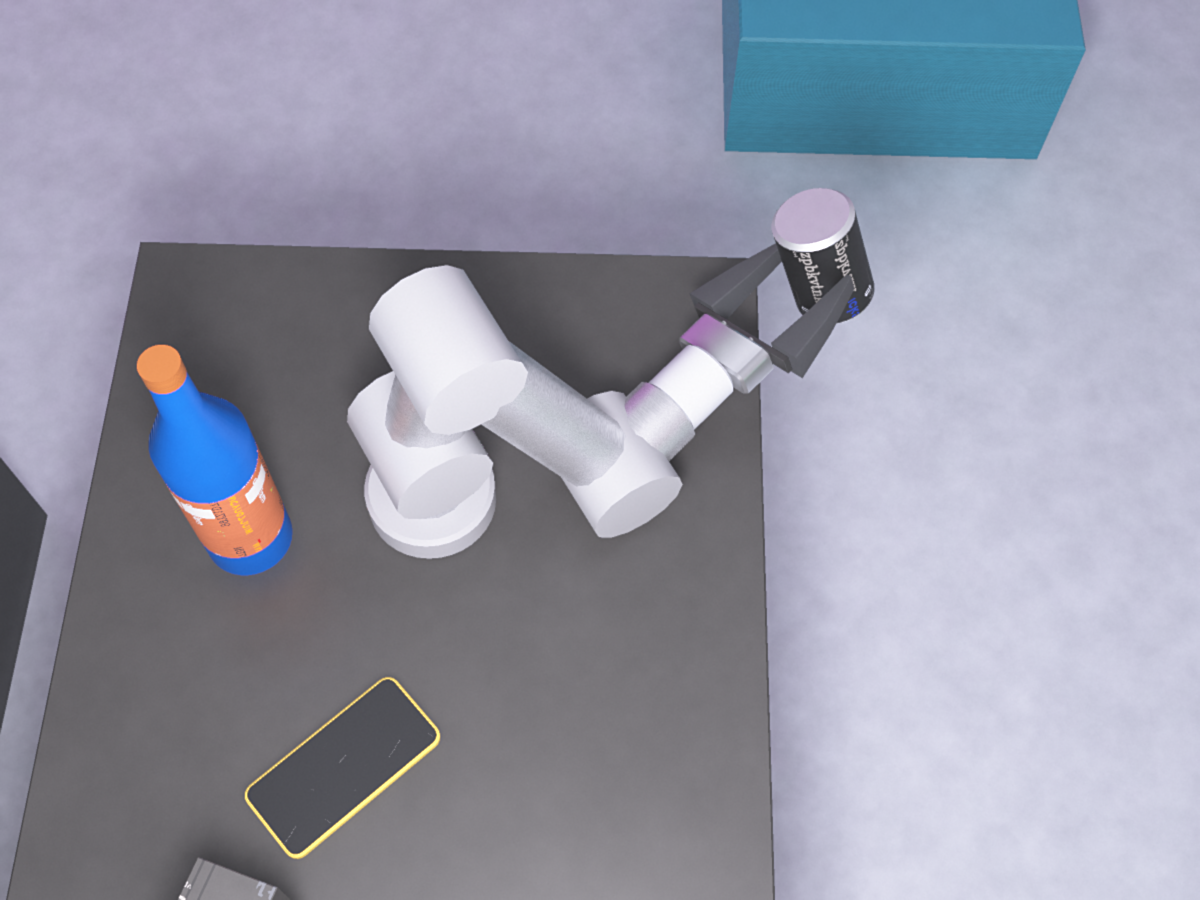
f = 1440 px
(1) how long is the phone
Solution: about 15.2 centimeters
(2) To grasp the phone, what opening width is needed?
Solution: about 7.2 centimeters
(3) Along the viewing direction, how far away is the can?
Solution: about 123.8 centimeters
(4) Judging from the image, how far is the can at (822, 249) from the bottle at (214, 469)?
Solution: about 54.1 centimeters
